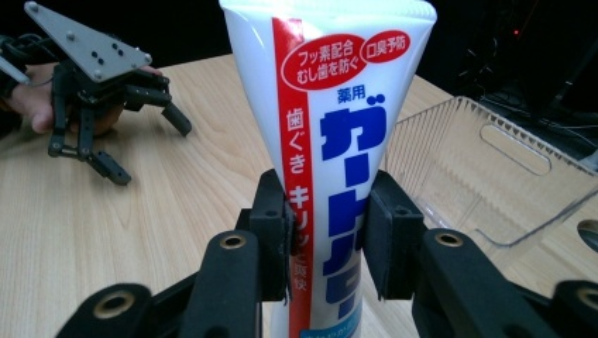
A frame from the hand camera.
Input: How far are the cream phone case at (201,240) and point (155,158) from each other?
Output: Can't see any cream phone case.
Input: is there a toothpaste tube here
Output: Yes.
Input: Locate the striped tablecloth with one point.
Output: Not visible.
